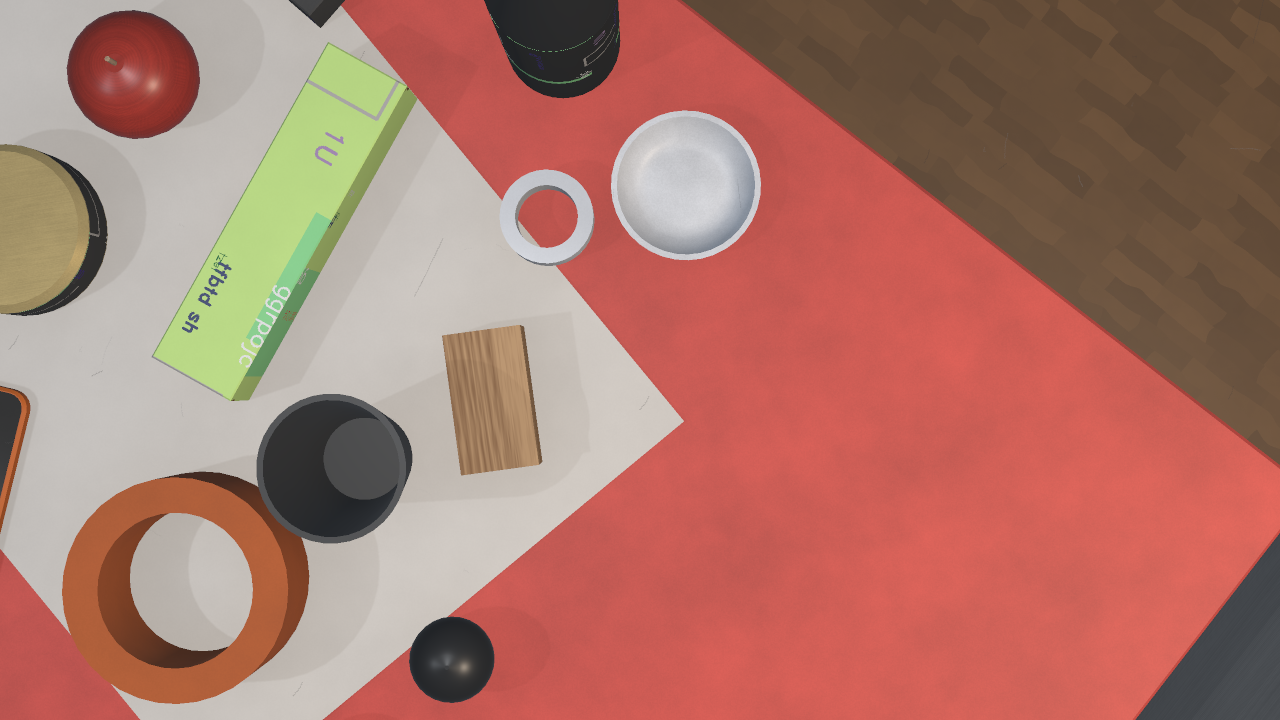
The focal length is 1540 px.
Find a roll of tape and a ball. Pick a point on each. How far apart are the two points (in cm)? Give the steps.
Roll of tape: at (119, 620), depth ≈ 77.2 cm
Ball: at (451, 659), depth ≈ 75.8 cm
Gap across the image ≈ 16.9 cm
Depth gap = 77.2 - 75.8 = 1.4 cm
Total distance = sqrt(gap across the image^2 + depth gap^2) = sqrt(16.9^2 + 1.4^2) = 17.0 cm
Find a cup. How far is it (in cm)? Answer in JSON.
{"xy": [332, 468], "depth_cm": 79.7}
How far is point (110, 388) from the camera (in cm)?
80.2
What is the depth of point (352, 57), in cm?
76.6
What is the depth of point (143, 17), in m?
0.76
